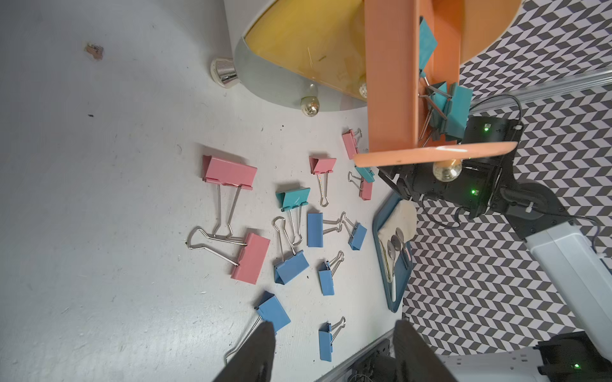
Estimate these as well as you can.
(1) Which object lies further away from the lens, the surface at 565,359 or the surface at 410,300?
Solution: That's the surface at 410,300.
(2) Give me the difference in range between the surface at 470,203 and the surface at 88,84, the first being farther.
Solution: The surface at 470,203 is farther by 17 cm.
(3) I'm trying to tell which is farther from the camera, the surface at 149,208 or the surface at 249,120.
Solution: That would be the surface at 249,120.
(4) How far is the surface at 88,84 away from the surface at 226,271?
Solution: roughly 19 cm
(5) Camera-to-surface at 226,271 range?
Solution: 24 cm.
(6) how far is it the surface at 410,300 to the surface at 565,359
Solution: Looks like 54 cm.
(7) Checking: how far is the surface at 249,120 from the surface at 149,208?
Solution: Best guess: 14 cm.
